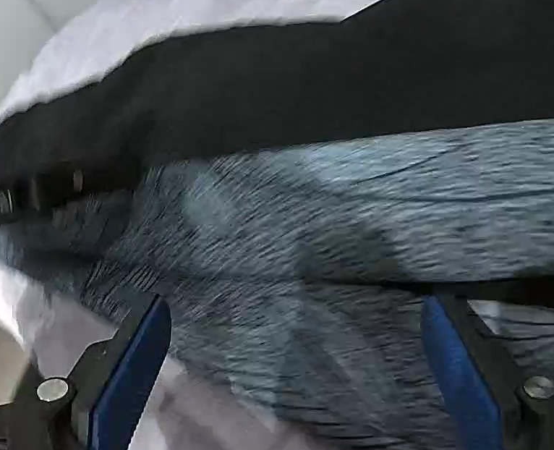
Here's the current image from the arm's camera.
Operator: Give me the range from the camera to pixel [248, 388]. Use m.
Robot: Looks like 0.136 meters.
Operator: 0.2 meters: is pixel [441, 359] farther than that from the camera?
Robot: No
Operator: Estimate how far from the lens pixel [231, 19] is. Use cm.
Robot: 31.8 centimeters, roughly.
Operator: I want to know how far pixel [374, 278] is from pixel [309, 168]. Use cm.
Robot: Straight line: 4.5 centimeters.
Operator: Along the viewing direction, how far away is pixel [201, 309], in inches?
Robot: That's 6.3 inches.
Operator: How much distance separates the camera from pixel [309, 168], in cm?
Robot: 15.2 centimeters from the camera.
